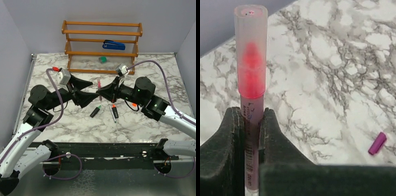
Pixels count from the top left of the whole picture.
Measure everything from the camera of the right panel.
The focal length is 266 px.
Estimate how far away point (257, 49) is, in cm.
10.4
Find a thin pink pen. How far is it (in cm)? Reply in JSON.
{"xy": [251, 61], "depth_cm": 10.7}
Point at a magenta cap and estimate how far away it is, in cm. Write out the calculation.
Location: (376, 142)
Edges: (371, 155), (384, 134)
Size in the image = sqrt((384 - 371)**2 + (155 - 134)**2) = 25 px
Real size ~ 4.3 cm
Depth = focal length * real size / size in the image = 266 * 4.3 / 25 = 45.8 cm
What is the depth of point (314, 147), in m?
0.477
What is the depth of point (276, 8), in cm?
79.3
